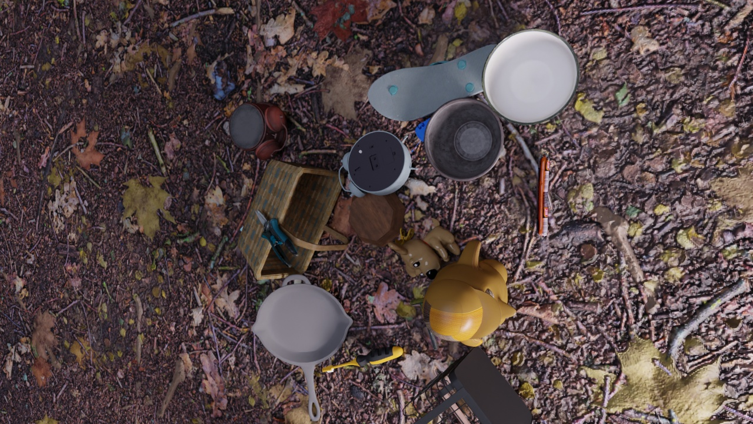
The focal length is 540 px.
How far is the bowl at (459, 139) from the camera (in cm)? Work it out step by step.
Edges: (463, 98), (463, 181)
True size across the line of sight ≈ 15.0 cm
Size in pixels = 181 − 98 = 83 px
Distance from the camera = focal length × true size ÷ size in pixels = 540 × 15.0 ÷ 83 = 97.6 cm
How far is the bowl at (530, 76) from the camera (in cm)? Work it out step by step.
Edges: (482, 75), (579, 75)
True size across the line of sight ≈ 16.3 cm
Size in pixels = 579 − 482 = 97 px
Distance from the camera = focal length × true size ÷ size in pixels = 540 × 16.3 ÷ 97 = 90.7 cm
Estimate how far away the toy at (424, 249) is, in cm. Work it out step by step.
Edges: (404, 269), (454, 235)
True size across the line of sight ≈ 11.3 cm
Size in pixels = √((454 − 404)² + (269 − 235)²) = 60 px
Distance from the camera = focal length × true size ÷ size in pixels = 540 × 11.3 ÷ 60 = 101.7 cm
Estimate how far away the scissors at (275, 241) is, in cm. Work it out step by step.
Edges: (255, 211), (291, 265)
True size across the line of sight ≈ 12.3 cm
Size in pixels = √((291 − 255)² + (265 − 211)²) = 65 px
Distance from the camera = focal length × true size ÷ size in pixels = 540 × 12.3 ÷ 65 = 102.2 cm
